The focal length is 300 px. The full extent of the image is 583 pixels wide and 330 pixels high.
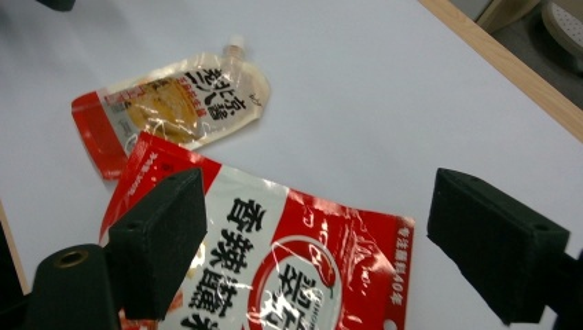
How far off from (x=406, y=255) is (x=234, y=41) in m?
0.251

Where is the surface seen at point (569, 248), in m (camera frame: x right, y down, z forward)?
(0.246, 0.074, 0.262)

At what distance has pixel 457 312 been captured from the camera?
221 mm

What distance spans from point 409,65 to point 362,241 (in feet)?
0.738

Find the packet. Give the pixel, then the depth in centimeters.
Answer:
(275, 263), 21.4 centimeters

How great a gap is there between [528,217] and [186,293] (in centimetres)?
18.5

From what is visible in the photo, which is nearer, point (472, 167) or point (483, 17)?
point (472, 167)

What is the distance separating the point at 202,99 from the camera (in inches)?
10.19

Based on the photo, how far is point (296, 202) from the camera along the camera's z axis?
0.239 meters

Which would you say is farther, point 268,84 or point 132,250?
point 268,84

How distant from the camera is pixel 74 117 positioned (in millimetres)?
232

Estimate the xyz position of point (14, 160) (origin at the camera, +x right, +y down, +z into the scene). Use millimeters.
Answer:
(-208, -3, 224)

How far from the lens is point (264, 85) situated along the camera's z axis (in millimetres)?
289

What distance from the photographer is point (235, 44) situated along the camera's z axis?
0.983ft

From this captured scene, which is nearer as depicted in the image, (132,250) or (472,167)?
(132,250)

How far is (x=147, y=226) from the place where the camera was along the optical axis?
0.065 meters

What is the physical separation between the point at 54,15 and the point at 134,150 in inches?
7.68

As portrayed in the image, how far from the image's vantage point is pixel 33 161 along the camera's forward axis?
22.5cm
